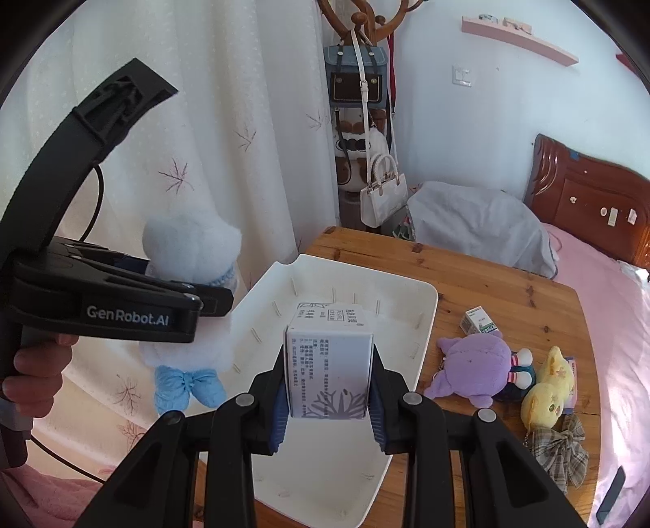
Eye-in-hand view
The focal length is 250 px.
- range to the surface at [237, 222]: 415 millimetres
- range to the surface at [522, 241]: 663 millimetres
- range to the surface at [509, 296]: 445 millimetres
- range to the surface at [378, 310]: 374 millimetres
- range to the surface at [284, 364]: 89 millimetres
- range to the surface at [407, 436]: 62 millimetres
